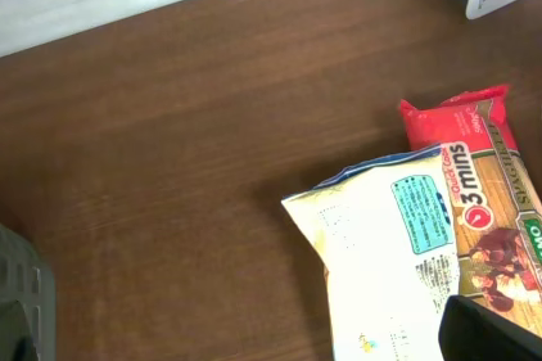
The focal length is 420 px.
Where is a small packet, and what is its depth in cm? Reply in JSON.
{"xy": [371, 217], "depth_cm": 32.6}
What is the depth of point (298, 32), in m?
0.456
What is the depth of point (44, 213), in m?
0.422
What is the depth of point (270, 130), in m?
0.416
